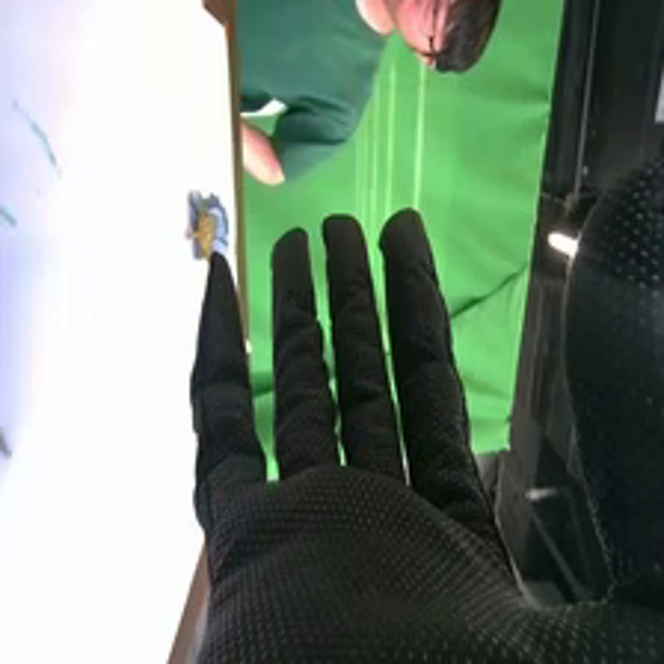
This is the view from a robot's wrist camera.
distance from camera to the blue flower near column 208, row 223	30 cm.
point column 51, row 170 distance to camera	15 cm.
est. distance point column 561, row 552 to the blue flower near column 208, row 223	307 cm.
point column 161, row 546 depth	25 cm.
